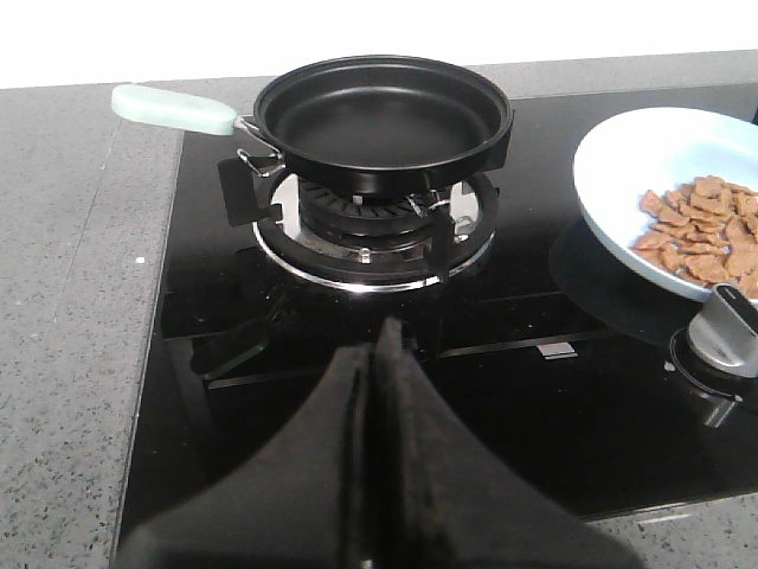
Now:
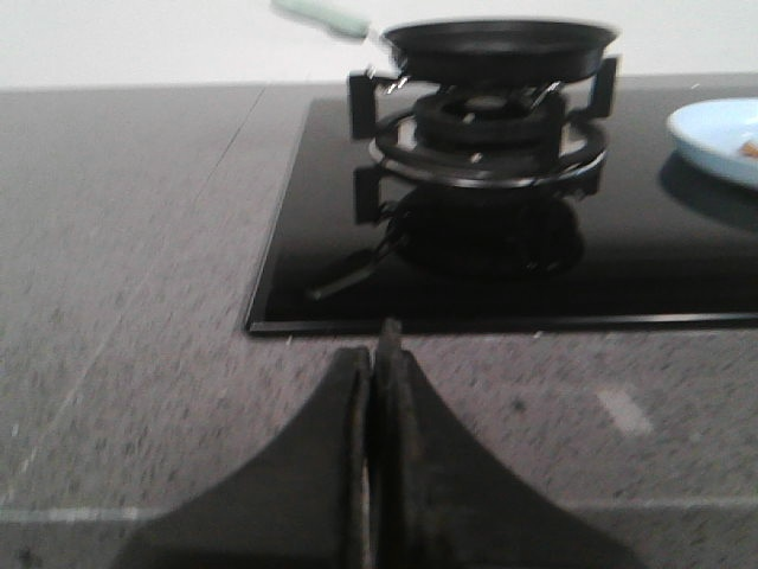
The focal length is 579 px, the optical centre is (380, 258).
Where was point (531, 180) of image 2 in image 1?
[420, 283]
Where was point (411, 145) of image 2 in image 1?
[296, 226]
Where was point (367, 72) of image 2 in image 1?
[241, 156]
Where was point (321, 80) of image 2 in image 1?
[196, 78]
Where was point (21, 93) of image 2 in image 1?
out of view
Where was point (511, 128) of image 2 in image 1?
[399, 220]
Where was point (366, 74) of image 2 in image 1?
[240, 157]
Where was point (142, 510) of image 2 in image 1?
out of view
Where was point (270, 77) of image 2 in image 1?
[136, 77]
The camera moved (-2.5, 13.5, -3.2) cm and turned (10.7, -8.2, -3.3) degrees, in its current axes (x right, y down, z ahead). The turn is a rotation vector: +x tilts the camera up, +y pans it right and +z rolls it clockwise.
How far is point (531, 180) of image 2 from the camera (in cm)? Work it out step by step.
Match in image 1: (420, 283)
Lens distortion: small
Corrected for the turn = (420, 283) rotated by (-10.7, 8.2, 3.3) degrees = (502, 400)
Disparity in y = 400 − 180 = 220 px
Pixels from centre = 400 − 258 = 142 px
Depth = (focal length × move down − pixels from centre × move ahead) ÷ disparity = (579 × 13.5 − 142 × (-3.2)) ÷ 220 = (7816.5 − (-454.4)) ÷ 220 = 8270.9 ÷ 220 = 37.6 cm
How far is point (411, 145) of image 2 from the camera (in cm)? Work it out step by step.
Match in image 1: (296, 226)
Lens distortion: small
Corrected for the turn = (296, 226) rotated by (-10.7, 8.2, 3.3) degrees = (378, 332)
Disparity in y = 332 − 145 = 187 px
Pixels from centre = 332 − 258 = 74 px
Depth = (focal length × move down − pixels from centre × move ahead) ÷ disparity = (579 × 13.5 − 74 × (-3.2)) ÷ 187 = (7816.5 − (-236.8)) ÷ 187 = 8053.3 ÷ 187 = 43.1 cm
